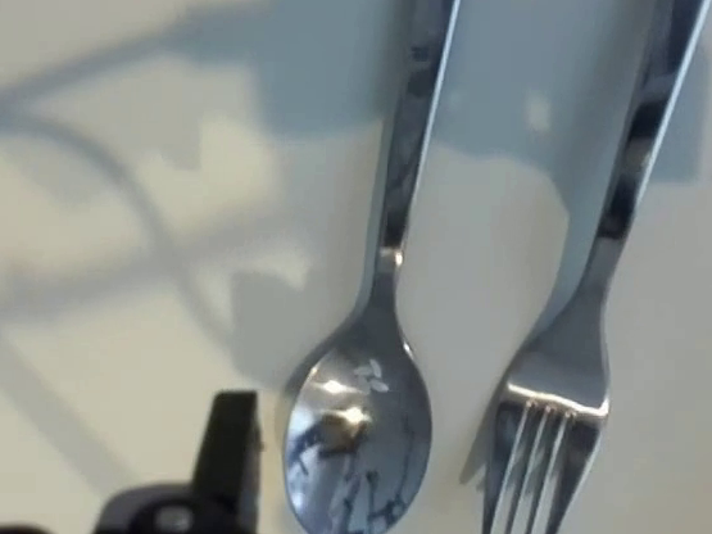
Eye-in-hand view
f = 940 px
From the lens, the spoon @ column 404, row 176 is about 240 mm away.
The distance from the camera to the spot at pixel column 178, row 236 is 258 mm.
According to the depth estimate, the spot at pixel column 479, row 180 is 238 mm from the camera.
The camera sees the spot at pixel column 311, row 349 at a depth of 259 mm.
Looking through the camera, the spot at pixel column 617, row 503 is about 252 mm away.
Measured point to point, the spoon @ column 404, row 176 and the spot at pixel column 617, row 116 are 53 mm apart.
